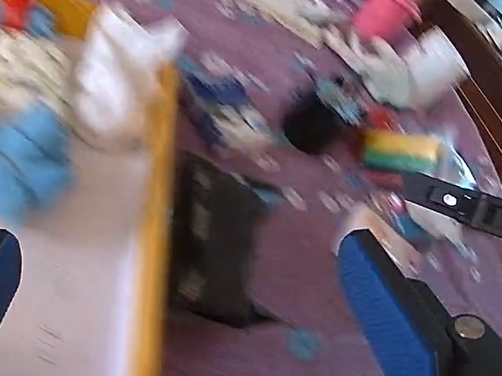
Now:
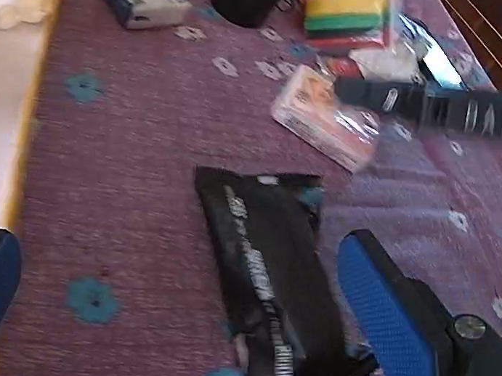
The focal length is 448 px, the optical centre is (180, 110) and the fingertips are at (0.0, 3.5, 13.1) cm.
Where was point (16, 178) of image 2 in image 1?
[135, 317]
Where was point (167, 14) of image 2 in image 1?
[250, 144]
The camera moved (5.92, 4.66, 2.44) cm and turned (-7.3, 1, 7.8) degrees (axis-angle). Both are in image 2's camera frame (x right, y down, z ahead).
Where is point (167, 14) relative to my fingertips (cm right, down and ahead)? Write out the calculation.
In image 1: (250, 144)
Lens distortion: small
Corrected for the turn = (250, 144) rotated by (7.3, -1, -7.8) degrees = (242, 78)
Shift in x = 242 − 167 = 75 px
Pixels from centre = 242 − 180 = 62 px
Depth = (focal length × move right − pixels from centre × move ahead) ÷ shift = (448 × 5.92 − 62 × 2.44) ÷ 75 = (2652.16 − 151.28) ÷ 75 = 2500.88 ÷ 75 = 33.3 cm
Right of the camera = (x − centre x) × depth ÷ focal length = (167 − 180) × 33.3 ÷ 448 = -1.0 cm
Down from the camera = (y − centre y) × depth ÷ focal length = (14 − 110) × 33.3 ÷ 448 = -7.1 cm
Offset = (right, down, depth) − fingertips = (-1.0, -7.1, 33.3) − (0.0, 3.5, 13.1) = (-1.0, -10.6, 20.2) cm
If I closed now, would that point be between the fingertips? no
